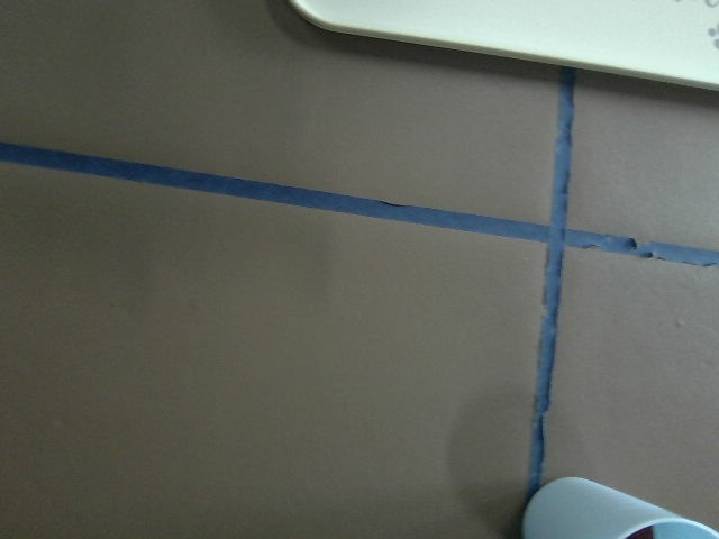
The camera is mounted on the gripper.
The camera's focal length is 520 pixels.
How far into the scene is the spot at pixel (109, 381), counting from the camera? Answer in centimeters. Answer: Approx. 27.6 cm.
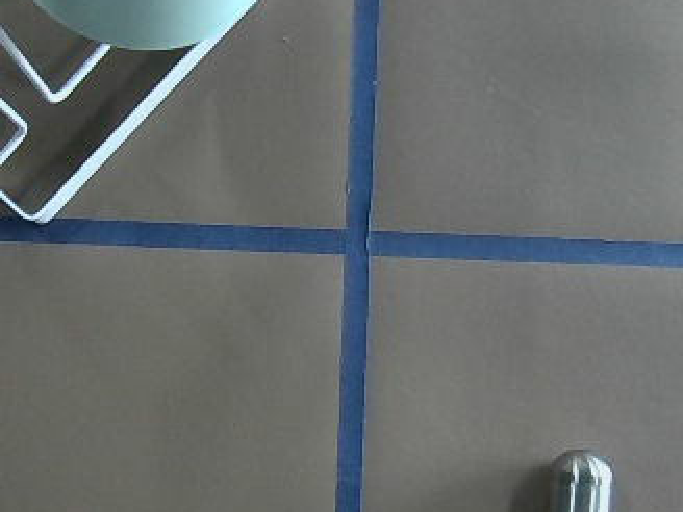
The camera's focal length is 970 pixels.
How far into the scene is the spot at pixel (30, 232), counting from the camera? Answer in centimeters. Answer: Approx. 37.2 cm.
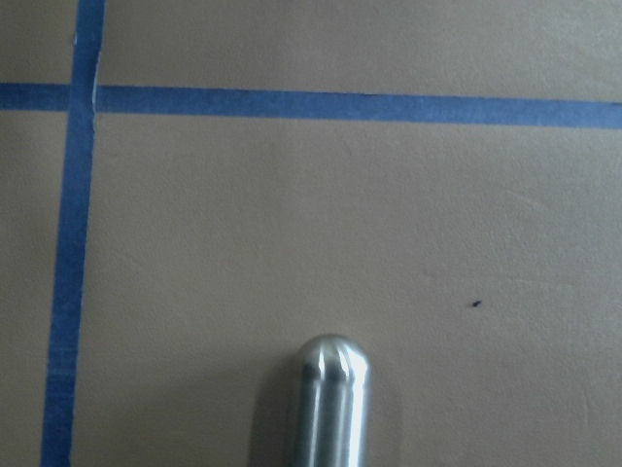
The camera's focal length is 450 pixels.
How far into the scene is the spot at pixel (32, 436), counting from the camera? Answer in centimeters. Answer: Approx. 14.4 cm.
